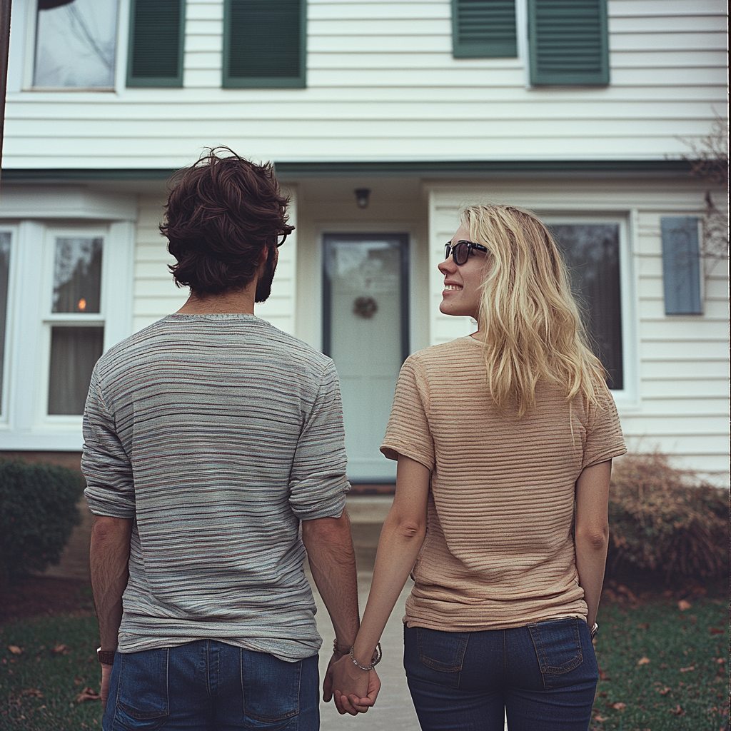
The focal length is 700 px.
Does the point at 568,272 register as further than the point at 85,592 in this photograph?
No

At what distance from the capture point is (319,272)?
23.7 feet

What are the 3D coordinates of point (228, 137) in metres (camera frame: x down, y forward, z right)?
(-2.08, 6.36, -1.26)

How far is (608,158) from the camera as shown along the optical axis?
6160mm

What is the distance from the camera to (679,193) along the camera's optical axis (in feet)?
20.7

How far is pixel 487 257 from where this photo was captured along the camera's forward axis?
5.68ft

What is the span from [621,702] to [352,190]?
191 inches

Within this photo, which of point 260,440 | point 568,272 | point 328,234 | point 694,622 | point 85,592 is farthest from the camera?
point 328,234

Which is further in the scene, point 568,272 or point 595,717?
point 595,717

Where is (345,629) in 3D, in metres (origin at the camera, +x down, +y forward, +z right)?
(0.64, 1.68, -0.05)

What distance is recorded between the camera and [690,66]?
633 cm

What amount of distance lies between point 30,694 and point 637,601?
14.0 feet

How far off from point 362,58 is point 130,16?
85.9 inches

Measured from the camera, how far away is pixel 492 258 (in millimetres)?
1712

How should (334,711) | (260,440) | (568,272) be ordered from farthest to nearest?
(334,711), (568,272), (260,440)

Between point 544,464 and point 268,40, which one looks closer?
point 544,464

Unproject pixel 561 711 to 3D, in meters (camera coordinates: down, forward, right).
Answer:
(0.76, 1.53, 0.43)

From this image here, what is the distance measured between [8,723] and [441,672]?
286 centimetres

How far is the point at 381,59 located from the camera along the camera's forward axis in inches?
250

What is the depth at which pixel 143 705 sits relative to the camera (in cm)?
141

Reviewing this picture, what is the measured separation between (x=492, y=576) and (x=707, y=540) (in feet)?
15.1

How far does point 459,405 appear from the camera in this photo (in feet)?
5.20

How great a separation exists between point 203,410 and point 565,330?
33.9 inches
